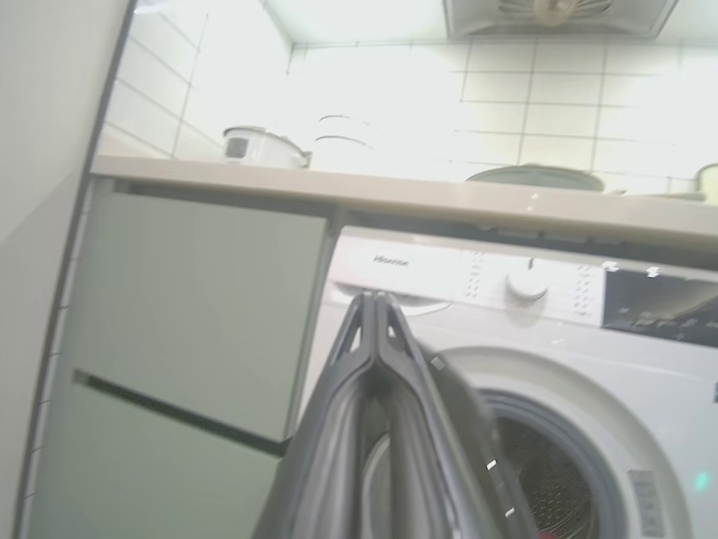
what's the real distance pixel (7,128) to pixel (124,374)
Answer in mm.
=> My estimate is 497 millimeters.
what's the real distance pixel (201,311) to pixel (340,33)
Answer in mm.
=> My estimate is 1182 millimeters.
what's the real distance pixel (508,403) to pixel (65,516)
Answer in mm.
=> My estimate is 936 millimeters.
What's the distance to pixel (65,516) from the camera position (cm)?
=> Roughly 76.1 centimeters from the viewpoint.
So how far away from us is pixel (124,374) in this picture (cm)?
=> Its depth is about 74.6 centimeters.
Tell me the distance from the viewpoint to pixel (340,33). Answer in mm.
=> It's about 1371 millimeters away.
